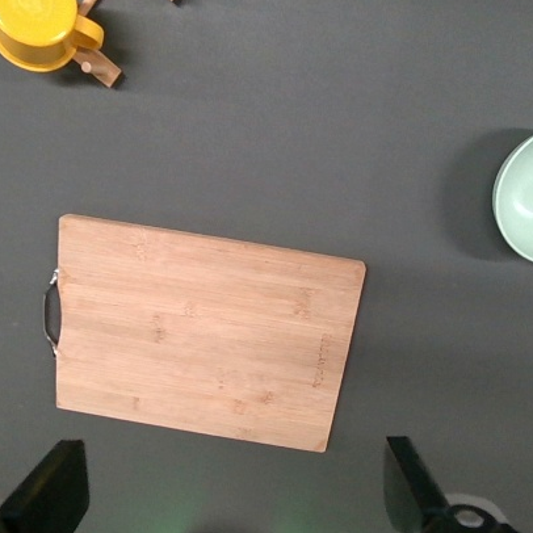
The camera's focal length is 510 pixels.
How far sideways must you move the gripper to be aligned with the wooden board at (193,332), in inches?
3.0 inches to the left.

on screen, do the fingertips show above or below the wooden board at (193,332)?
The fingertips appear below the wooden board at (193,332) in the camera image.

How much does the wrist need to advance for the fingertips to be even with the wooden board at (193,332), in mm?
I'd say 407 millimeters.

